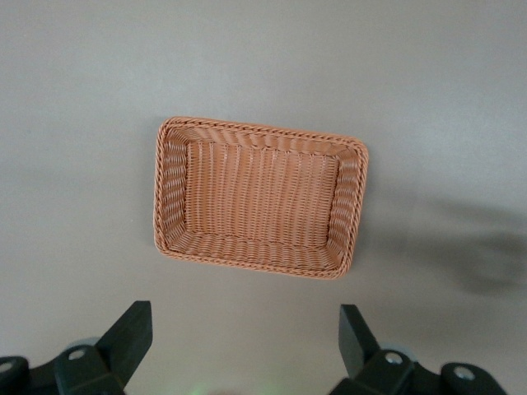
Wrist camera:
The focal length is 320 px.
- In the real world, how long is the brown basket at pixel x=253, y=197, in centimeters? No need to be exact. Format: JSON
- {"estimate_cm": 34}
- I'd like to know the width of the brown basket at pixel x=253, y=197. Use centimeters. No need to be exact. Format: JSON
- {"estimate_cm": 24}
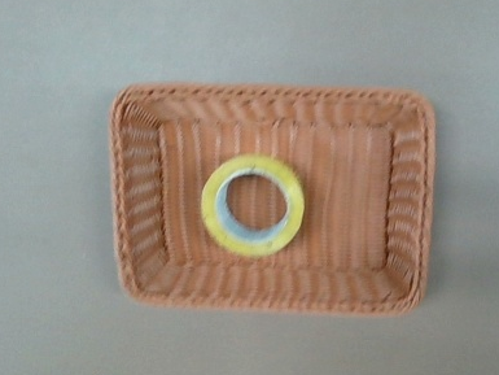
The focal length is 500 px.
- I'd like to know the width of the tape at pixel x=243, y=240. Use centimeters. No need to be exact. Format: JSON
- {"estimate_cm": 12}
